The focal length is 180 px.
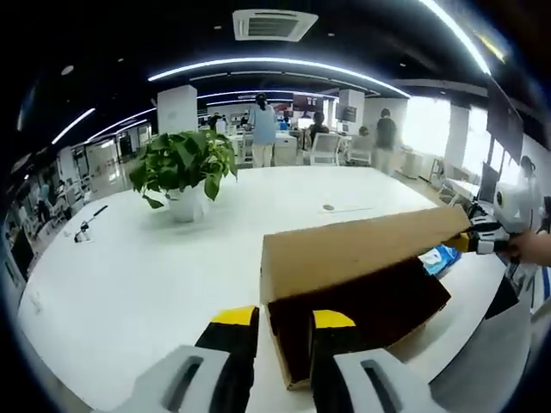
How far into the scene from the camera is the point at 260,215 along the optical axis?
1.912ft

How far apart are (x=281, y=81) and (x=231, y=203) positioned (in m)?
5.674

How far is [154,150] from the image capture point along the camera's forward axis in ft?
1.250

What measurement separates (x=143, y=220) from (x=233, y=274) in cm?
48.5

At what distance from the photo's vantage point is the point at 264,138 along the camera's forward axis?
2.554 metres

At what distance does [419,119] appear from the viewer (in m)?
3.249

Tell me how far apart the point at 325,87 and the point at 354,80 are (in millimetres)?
1203

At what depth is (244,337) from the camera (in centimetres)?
7.5

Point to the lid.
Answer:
[366, 249]

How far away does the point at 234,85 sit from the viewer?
4.475 meters

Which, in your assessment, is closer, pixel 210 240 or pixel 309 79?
pixel 210 240

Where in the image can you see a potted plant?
[185, 172]

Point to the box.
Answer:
[362, 314]

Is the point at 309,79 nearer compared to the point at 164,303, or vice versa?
the point at 164,303

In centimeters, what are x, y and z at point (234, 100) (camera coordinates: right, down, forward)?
(-169.2, -422.4, 497.8)

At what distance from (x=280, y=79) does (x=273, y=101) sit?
95.2 cm

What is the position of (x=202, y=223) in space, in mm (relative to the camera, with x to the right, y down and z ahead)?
(-260, -2, 539)

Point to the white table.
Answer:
(129, 284)

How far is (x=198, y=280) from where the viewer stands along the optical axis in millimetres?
349

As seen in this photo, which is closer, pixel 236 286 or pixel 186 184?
pixel 236 286

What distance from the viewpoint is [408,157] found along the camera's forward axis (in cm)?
355.2
